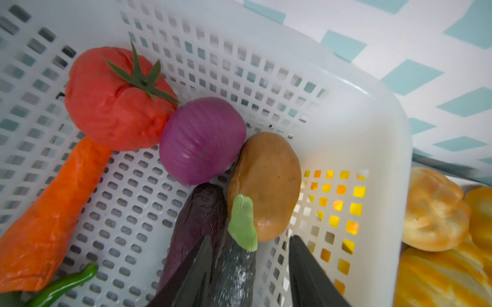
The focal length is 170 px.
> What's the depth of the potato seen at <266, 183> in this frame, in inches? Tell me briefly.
The depth of the potato seen at <266, 183> is 5 in.
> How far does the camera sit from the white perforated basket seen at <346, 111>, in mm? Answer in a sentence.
From the lens, the white perforated basket seen at <346, 111> is about 122 mm away.
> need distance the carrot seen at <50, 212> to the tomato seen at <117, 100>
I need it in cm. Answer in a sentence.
A string stretched from the carrot seen at <50, 212> to the tomato seen at <117, 100> would measure 10 cm.
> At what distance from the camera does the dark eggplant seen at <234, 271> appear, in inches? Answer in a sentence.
The dark eggplant seen at <234, 271> lies at roughly 4 in from the camera.
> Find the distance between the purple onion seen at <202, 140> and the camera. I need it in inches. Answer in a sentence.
Relative to the camera, the purple onion seen at <202, 140> sits at a depth of 5 in.
